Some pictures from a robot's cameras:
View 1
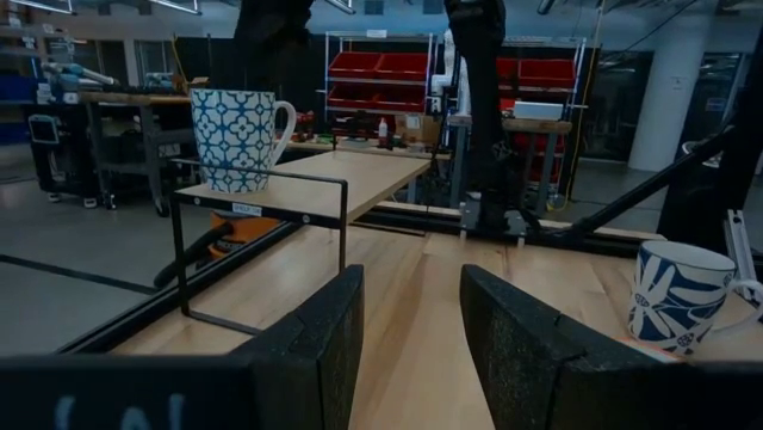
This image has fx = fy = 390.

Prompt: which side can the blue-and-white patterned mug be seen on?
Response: left

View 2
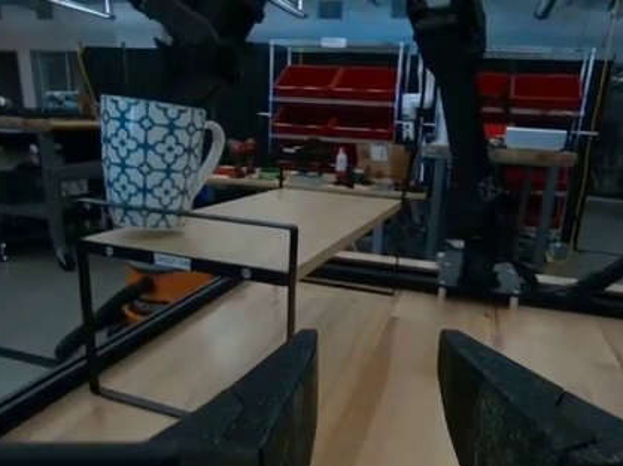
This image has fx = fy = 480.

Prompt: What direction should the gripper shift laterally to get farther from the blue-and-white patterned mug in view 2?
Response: right

